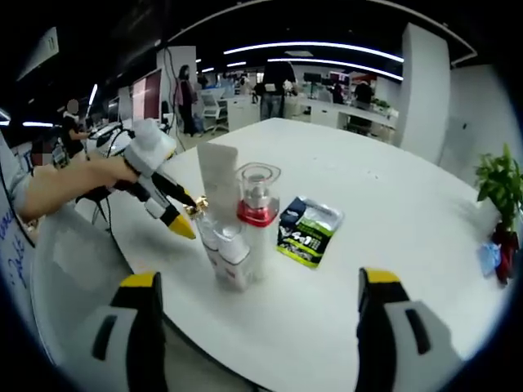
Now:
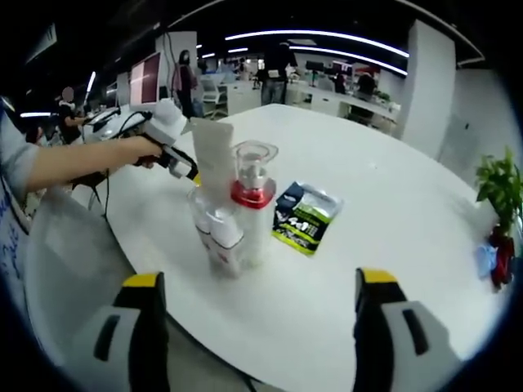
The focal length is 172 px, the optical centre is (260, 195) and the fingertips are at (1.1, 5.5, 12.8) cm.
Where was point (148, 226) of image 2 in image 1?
[154, 242]
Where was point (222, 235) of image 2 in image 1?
[229, 252]
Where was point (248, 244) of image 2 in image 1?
[253, 260]
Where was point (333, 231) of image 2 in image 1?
[335, 243]
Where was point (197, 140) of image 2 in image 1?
[202, 161]
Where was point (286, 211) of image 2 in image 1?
[289, 226]
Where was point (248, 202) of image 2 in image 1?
[254, 221]
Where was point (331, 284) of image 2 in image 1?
[334, 293]
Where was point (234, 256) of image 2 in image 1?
[241, 271]
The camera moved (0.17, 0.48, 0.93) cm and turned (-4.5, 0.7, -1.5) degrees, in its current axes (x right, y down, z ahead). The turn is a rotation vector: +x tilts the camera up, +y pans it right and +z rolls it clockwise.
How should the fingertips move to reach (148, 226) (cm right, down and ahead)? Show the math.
Same point in image 1: (154, 242)
Lens distortion: too large to triangulate
Estimated depth ~ 27.2 cm
Right of the camera ~ -21.2 cm
Down from the camera ~ 5.9 cm
Offset = (right, down, depth) - fingertips = (-21.2, 5.9, 27.2) - (1.1, 5.5, 12.8) = (-22.3, 0.4, 14.4) cm
If I closed now, would that point be between the fingertips? no
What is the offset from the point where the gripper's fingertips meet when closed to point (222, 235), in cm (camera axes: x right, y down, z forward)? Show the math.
Same point in image 1: (229, 252)
Lens distortion: small
Corrected for the turn = (229, 252) rotated by (4.5, -0.7, 1.5) degrees = (226, 237)
Shift in x = 226 - 222 = 4 px, too small to triangulate
Estimated depth ~ 15.9 cm
Right of the camera ~ -3.6 cm
Down from the camera ~ 3.9 cm
Offset = (right, down, depth) - fingertips = (-3.6, 3.9, 15.9) - (1.1, 5.5, 12.8) = (-4.7, -1.6, 3.1) cm
If I closed now, would that point be between the fingertips? no
